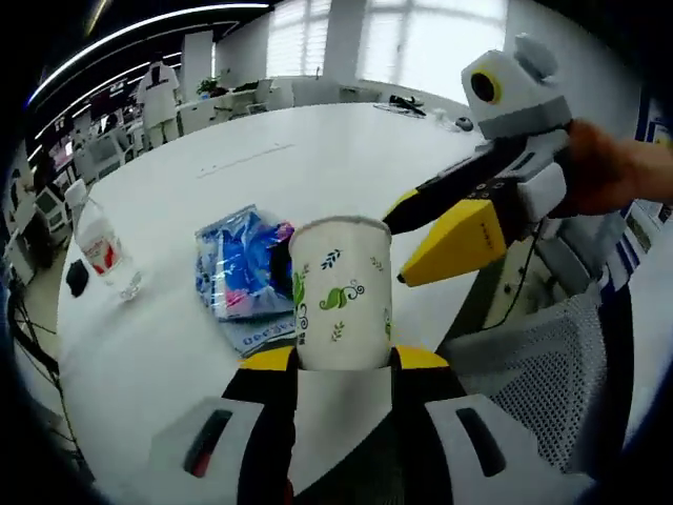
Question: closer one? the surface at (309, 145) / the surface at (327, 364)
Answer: the surface at (327, 364)

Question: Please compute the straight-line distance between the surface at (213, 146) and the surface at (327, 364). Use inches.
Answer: 29.9 inches

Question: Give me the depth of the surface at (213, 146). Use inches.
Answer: 23.0 inches

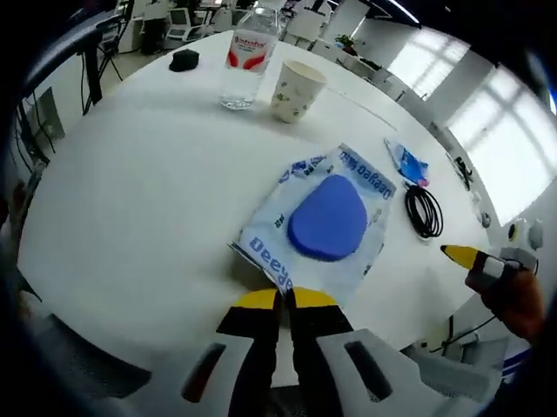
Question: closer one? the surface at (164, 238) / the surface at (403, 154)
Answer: the surface at (164, 238)

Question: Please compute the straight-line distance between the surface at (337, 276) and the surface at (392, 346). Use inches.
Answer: 5.1 inches

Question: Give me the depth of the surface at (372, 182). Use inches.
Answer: 9.0 inches

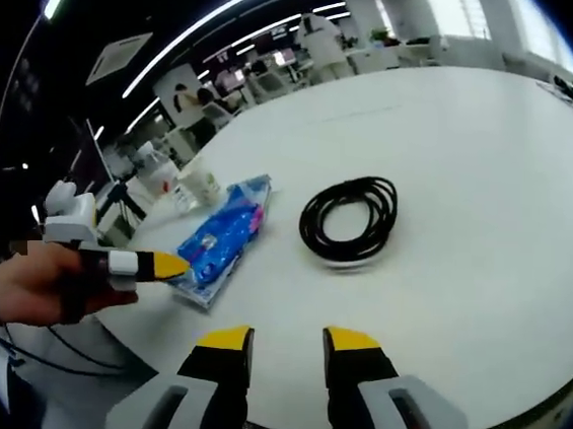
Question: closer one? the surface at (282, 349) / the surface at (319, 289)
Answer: the surface at (282, 349)

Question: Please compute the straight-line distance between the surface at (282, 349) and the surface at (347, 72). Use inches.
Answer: 119.9 inches

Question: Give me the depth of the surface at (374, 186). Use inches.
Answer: 9.3 inches

